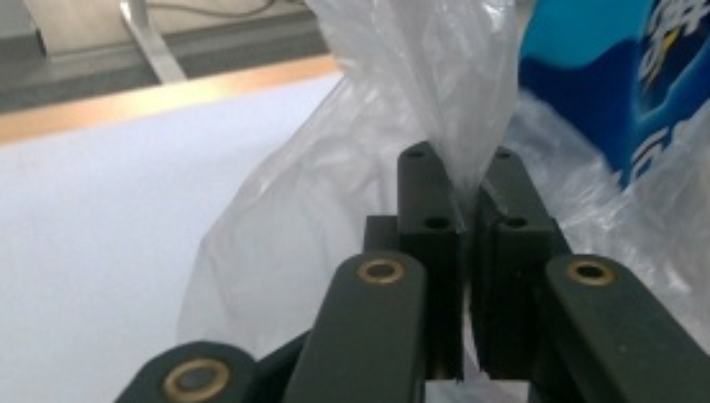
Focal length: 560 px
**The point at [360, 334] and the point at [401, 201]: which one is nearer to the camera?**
The point at [360, 334]

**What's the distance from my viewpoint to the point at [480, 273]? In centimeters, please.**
9.1 cm

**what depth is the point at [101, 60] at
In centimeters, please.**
163.1 cm

